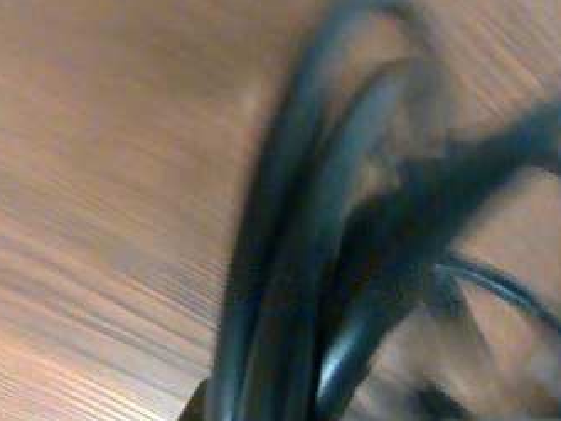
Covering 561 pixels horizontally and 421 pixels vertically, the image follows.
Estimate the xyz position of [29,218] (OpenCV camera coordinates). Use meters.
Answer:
(-0.085, 0.003, 0.182)

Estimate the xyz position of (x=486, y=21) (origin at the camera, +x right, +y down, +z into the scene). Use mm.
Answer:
(86, -80, 233)

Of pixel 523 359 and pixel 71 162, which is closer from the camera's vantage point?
pixel 71 162

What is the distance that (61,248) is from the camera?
18.6cm

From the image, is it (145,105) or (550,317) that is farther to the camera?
(550,317)

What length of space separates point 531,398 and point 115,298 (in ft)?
0.632

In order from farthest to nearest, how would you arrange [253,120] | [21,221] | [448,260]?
[448,260] → [253,120] → [21,221]

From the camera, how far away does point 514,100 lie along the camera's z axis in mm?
241

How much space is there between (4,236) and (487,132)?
19.5 cm

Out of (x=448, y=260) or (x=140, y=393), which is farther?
(x=448, y=260)

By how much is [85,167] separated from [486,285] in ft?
0.561

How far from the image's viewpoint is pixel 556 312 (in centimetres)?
25.4

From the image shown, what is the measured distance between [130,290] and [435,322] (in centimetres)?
12.5

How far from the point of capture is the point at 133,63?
0.619 ft

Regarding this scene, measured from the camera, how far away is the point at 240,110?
0.663 ft

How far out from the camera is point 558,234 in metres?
0.254

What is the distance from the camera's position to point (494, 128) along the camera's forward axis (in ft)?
0.785

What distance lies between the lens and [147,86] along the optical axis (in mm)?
191

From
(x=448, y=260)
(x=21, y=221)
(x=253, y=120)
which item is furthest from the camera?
(x=448, y=260)

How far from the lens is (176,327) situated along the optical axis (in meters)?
0.202

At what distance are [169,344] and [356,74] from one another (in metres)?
0.126

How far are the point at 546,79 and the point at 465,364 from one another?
13.0cm

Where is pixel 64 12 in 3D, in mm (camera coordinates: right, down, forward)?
(-72, -66, 180)
